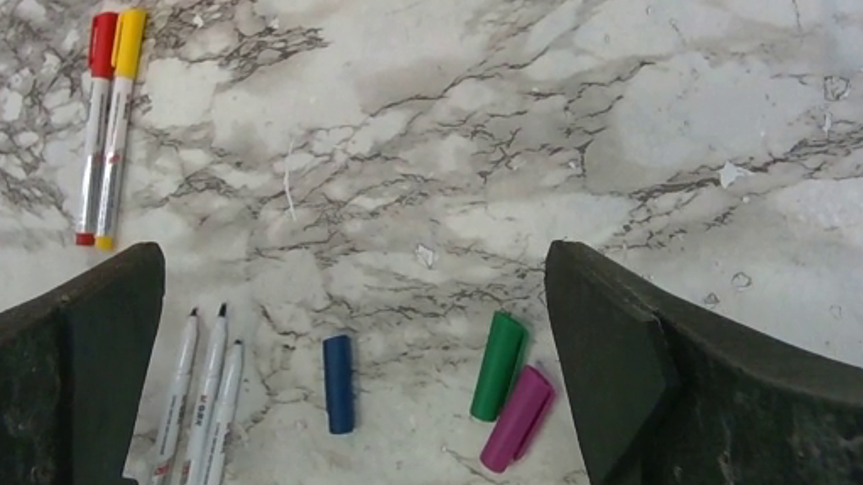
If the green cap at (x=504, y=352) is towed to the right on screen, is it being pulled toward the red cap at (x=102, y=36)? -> no
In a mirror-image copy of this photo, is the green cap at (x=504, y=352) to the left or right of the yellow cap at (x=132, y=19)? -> left
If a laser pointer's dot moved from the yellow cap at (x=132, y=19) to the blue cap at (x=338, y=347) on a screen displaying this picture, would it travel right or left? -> right
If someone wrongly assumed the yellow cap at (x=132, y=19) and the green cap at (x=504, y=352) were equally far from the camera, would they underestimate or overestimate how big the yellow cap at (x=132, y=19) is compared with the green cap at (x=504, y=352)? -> underestimate
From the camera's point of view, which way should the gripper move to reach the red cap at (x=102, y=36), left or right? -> left
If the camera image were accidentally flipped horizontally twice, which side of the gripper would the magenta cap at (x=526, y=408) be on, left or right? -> right
